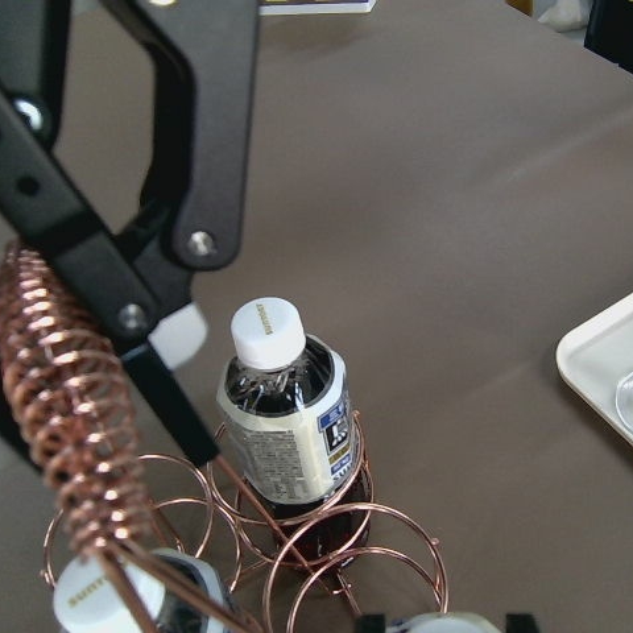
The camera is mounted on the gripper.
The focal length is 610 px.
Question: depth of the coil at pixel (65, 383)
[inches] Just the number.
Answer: 5.1

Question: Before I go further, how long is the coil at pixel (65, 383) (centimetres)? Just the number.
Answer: 6.9

